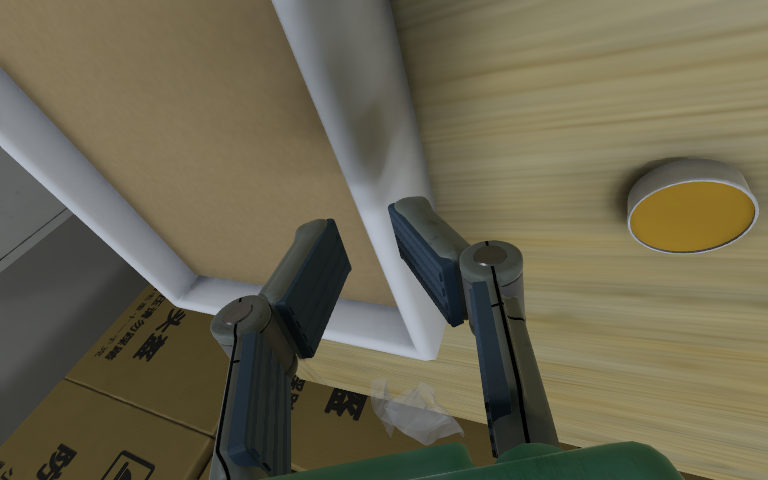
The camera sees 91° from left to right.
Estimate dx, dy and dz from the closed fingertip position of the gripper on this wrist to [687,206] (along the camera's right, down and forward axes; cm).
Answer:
(15.4, -2.0, 5.8)

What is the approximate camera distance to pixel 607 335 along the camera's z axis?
0.997ft

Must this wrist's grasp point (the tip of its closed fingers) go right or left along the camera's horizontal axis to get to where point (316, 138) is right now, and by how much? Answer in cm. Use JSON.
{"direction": "left", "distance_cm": 3.2}

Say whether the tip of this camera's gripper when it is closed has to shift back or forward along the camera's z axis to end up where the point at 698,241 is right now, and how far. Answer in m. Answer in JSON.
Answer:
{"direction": "forward", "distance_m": 0.070}

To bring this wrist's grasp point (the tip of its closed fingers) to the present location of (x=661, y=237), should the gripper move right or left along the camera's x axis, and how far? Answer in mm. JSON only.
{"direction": "right", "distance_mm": 154}

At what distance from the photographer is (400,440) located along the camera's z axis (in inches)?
26.06

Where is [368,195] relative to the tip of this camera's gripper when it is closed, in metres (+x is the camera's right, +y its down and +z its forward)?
(-0.003, -0.025, 0.053)

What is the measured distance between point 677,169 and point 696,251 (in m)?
0.050

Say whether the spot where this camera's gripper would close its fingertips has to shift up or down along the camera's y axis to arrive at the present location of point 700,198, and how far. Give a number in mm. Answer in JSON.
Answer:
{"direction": "up", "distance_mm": 24}

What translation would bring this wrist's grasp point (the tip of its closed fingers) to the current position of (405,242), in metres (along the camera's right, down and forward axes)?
(0.012, -0.003, -0.008)

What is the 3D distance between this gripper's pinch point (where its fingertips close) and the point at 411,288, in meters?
0.111

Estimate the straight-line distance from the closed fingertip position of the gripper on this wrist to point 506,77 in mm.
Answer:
122

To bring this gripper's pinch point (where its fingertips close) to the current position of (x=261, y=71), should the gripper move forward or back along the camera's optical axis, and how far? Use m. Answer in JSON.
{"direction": "forward", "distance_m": 0.062}

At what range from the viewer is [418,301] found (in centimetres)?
24.5

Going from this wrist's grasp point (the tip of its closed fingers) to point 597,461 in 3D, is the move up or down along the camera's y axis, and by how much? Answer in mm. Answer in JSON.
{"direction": "down", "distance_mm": 18}

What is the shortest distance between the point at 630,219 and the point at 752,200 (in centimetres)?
4.7

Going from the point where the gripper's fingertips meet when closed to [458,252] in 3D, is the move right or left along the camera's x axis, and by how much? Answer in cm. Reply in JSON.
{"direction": "right", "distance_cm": 2.4}

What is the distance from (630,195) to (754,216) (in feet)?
0.164

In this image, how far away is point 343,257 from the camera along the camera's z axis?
133 millimetres

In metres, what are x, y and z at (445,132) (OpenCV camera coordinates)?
(0.036, -0.063, 0.220)
